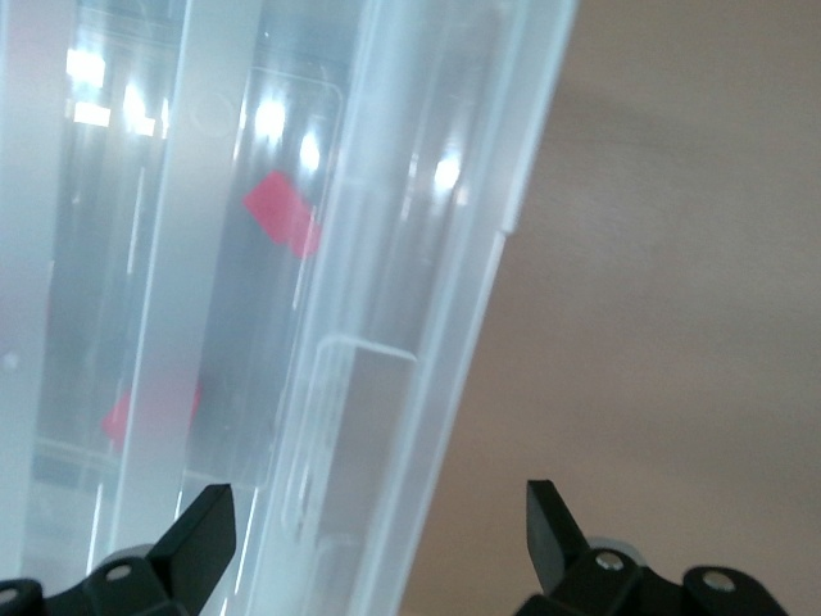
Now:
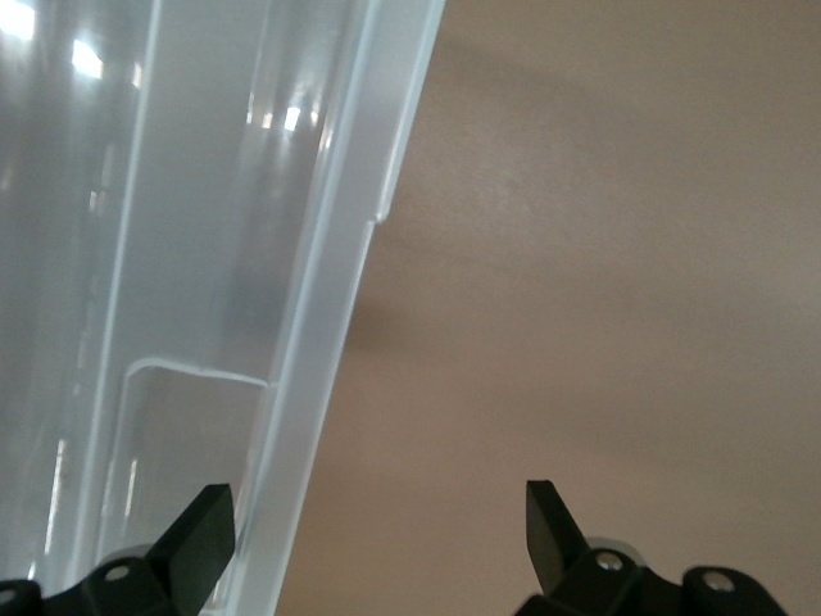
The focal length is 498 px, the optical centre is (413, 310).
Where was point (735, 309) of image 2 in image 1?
out of view
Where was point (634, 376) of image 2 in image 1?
out of view
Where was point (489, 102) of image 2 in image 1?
[774, 172]
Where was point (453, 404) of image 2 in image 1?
[729, 439]
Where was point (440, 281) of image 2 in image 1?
[723, 328]
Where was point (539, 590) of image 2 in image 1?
on the gripper
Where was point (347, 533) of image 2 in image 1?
hidden
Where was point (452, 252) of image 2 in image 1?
[734, 302]
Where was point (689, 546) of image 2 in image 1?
out of view
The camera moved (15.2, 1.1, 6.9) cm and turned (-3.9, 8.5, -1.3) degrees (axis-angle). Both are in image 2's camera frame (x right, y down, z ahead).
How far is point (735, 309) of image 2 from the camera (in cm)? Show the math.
Same point in image 1: out of view, so can't triangulate
Estimated depth: about 34.6 cm
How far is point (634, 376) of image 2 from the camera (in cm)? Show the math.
Same point in image 1: out of view, so can't triangulate
Estimated depth: about 35.2 cm
